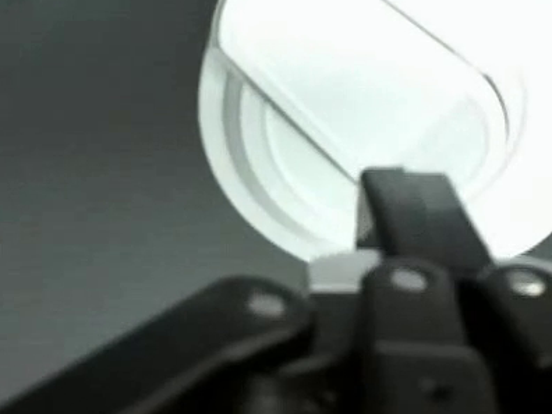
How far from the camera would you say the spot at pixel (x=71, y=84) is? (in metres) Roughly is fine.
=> 0.47 metres.
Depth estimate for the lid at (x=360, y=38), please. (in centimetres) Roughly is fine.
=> 21 centimetres.
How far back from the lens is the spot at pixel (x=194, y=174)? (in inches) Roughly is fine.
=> 20 inches.
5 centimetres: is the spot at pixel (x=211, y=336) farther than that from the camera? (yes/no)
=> Yes.
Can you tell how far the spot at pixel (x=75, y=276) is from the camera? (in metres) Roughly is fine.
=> 0.53 metres.
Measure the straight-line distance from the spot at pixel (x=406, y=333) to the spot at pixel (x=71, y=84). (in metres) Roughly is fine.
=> 0.38 metres.
